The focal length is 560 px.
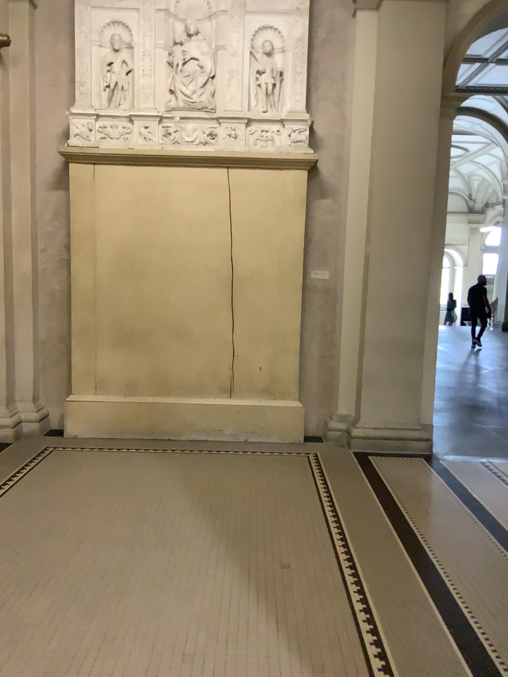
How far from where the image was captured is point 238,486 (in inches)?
162

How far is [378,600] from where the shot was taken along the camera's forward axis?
2.73 m

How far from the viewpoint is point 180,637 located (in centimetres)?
244

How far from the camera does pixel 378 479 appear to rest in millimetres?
4348

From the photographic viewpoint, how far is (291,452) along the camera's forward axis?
16.2 feet

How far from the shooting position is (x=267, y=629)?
2.50m

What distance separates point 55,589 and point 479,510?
269 centimetres

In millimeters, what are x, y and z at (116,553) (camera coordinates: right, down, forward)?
(-758, 1232, 3119)

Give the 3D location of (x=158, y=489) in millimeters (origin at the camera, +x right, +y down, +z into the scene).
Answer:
(-675, 1134, 4023)

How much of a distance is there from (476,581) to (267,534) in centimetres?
118

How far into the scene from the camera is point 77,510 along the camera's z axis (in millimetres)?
3633

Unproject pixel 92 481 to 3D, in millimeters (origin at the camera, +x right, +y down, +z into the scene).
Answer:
(-1179, 1105, 4129)

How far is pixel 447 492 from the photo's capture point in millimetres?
4121

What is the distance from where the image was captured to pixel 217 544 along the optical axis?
325 cm

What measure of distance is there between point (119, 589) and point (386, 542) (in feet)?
5.08
